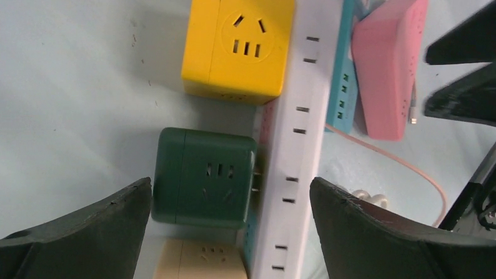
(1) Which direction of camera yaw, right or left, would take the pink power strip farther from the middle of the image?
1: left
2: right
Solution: 1: left
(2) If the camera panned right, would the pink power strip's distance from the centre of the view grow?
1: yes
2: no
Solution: 2: no
